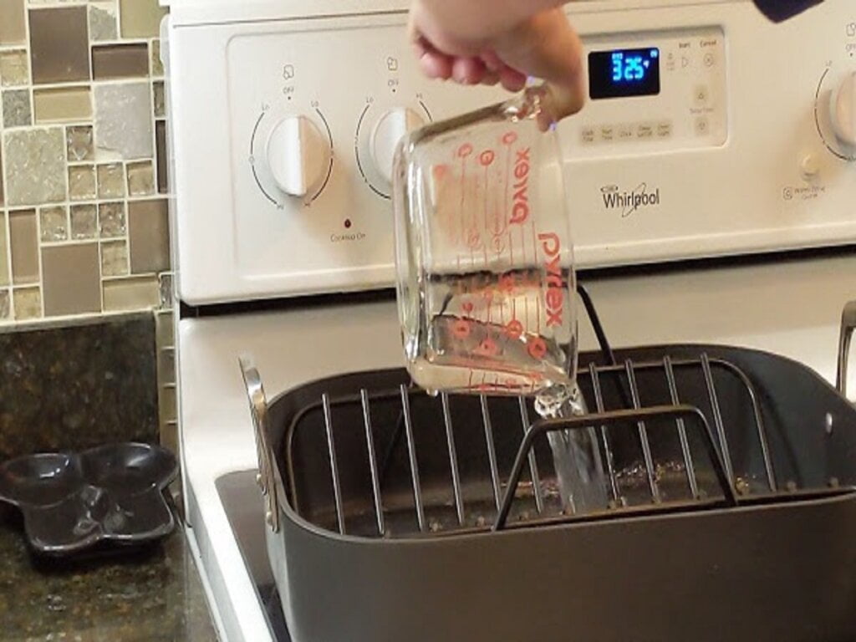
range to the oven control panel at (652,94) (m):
1.7
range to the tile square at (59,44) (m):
1.7
